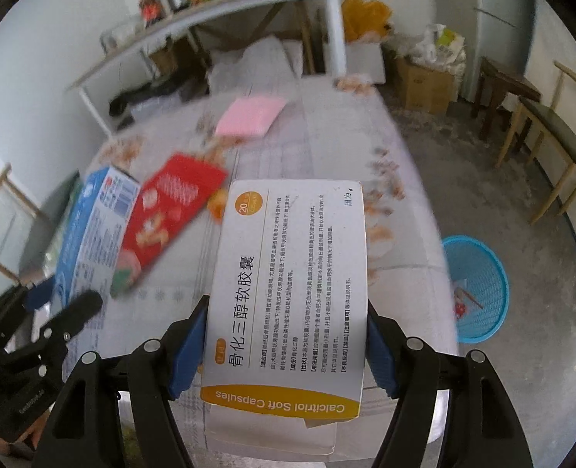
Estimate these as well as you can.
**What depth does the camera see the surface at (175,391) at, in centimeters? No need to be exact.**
6 cm

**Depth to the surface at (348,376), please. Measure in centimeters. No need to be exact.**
8 cm

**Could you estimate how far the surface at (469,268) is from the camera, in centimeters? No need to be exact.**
49 cm

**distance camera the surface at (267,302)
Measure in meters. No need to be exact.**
0.10 m

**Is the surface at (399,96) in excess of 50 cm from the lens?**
yes

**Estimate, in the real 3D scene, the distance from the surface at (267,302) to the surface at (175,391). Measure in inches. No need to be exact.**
2 in

